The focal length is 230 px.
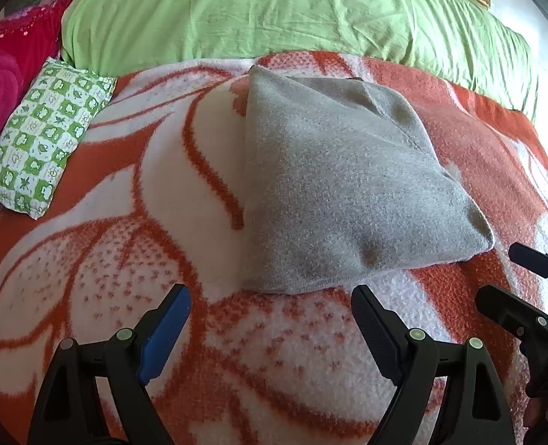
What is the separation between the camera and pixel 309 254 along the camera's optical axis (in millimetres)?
152

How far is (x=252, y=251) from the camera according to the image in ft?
0.533

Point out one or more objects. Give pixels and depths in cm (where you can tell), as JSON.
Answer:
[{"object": "grey knitted garment", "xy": [335, 182], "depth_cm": 16.1}, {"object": "orange-and-white blanket", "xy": [133, 205], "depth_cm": 23.2}, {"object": "small green-checked pillow", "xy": [40, 134]}, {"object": "green duvet", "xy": [275, 15]}, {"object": "red rose-patterned pillow", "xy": [3, 85]}]

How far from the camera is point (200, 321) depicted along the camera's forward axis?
6.23 inches

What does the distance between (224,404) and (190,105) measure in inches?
15.29

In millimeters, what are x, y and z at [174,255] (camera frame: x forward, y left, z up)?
(195, 90, -30)

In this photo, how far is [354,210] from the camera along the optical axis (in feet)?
0.507

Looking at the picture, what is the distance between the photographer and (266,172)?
173 millimetres

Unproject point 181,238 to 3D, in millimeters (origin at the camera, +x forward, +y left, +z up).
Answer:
(206, 87, -15)

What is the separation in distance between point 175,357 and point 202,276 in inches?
2.79

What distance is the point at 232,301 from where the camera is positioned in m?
0.169

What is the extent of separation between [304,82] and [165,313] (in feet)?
1.061

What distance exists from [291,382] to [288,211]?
0.117 metres

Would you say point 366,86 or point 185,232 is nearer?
point 185,232

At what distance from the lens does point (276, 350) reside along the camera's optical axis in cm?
14.2

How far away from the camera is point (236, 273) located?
0.185 m

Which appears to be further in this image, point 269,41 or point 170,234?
point 269,41
